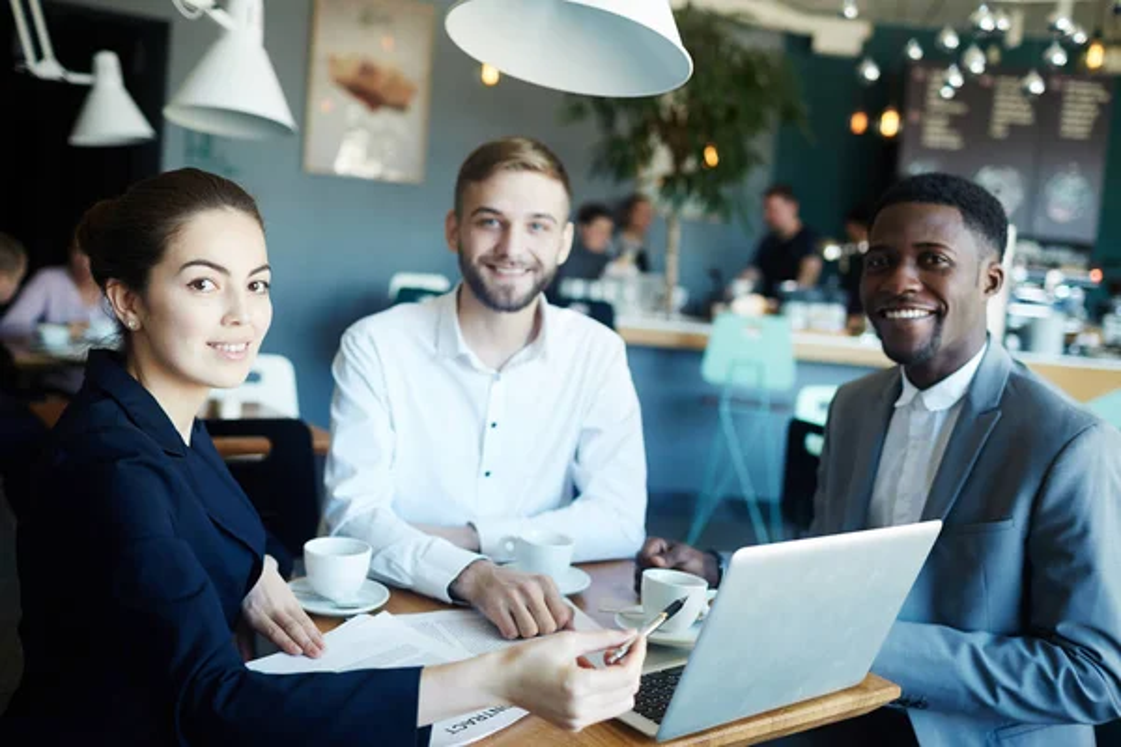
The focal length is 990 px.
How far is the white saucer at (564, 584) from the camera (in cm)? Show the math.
Edge pixels: (501, 565), (585, 571)
Real size ≈ 13.2 cm
Size in the image = √((585 - 501)² + (571 - 565)²) = 84 px
Distance = focal length · real size / size in the image = 990 · 13.2 / 84 = 155.6 cm
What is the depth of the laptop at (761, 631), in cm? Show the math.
Edge pixels: (622, 720), (940, 523)
Real size ≈ 41.1 cm
Size in the image = √((940 - 622)² + (720 - 523)²) = 374 px
Distance = focal length · real size / size in the image = 990 · 41.1 / 374 = 108.8 cm
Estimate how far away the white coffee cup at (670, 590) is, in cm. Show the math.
Edge pixels: (639, 596), (708, 596)
Real size ≈ 9.3 cm
Size in the image = 708 - 639 = 69 px
Distance = focal length · real size / size in the image = 990 · 9.3 / 69 = 133.4 cm
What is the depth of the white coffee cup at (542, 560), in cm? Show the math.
Edge pixels: (503, 551), (573, 551)
Real size ≈ 10.6 cm
Size in the image = 573 - 503 = 70 px
Distance = focal length · real size / size in the image = 990 · 10.6 / 70 = 149.9 cm
